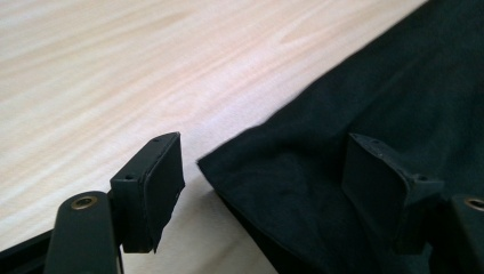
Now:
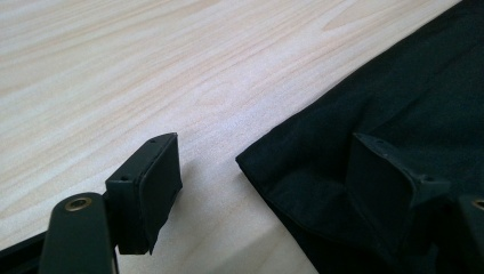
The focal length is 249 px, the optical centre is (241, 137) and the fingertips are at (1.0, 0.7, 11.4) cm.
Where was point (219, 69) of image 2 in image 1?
[185, 81]
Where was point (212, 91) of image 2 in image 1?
[178, 103]
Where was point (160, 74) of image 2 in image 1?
[129, 87]
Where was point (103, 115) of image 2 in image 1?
[74, 128]
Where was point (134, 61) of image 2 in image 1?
[104, 75]
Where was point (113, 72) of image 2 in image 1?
[84, 86]
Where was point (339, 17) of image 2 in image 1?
[296, 31]
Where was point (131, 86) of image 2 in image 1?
[101, 99]
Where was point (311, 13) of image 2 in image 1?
[270, 27]
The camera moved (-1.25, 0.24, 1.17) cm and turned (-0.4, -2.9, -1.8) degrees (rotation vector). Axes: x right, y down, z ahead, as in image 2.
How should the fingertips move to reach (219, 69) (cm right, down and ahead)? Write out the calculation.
In image 1: (185, 81)
Lens distortion: small
With the camera's turn undone = (185, 81) rotated by (0.4, 2.9, 1.8) degrees = (200, 78)
Shift in x = 200 − 219 = -19 px
Pixels from centre = 200 − 241 = -41 px
Depth = (focal length × move right − pixels from centre × move ahead) ÷ shift = (249 × (-1.25) − (-41) × 1.17) ÷ (-19) = (-311.25 − (-47.97)) ÷ (-19) = -263.28 ÷ (-19) = 13.9 cm
Right of the camera = (x − centre x) × depth ÷ focal length = (219 − 241) × 13.9 ÷ 249 = -1.2 cm
Down from the camera = (y − centre y) × depth ÷ focal length = (69 − 137) × 13.9 ÷ 249 = -3.8 cm
Offset = (right, down, depth) − fingertips = (-1.2, -3.8, 13.9) − (1.0, 0.7, 11.4) = (-2.2, -4.5, 2.5) cm
Between the fingers? no
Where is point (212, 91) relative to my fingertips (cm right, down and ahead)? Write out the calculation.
In image 1: (178, 103)
Lens distortion: small
With the camera's turn undone = (178, 103) rotated by (0.4, 2.9, 1.8) degrees = (192, 100)
Shift in x = 192 − 212 = -20 px
Pixels from centre = 192 − 241 = -49 px
Depth = (focal length × move right − pixels from centre × move ahead) ÷ shift = (249 × (-1.25) − (-49) × 1.17) ÷ (-20) = (-311.25 − (-57.33)) ÷ (-20) = -253.92 ÷ (-20) = 12.7 cm
Right of the camera = (x − centre x) × depth ÷ focal length = (212 − 241) × 12.7 ÷ 249 = -1.5 cm
Down from the camera = (y − centre y) × depth ÷ focal length = (91 − 137) × 12.7 ÷ 249 = -2.3 cm
Offset = (right, down, depth) − fingertips = (-1.5, -2.3, 12.7) − (1.0, 0.7, 11.4) = (-2.5, -3.0, 1.3) cm
Between the fingers? no
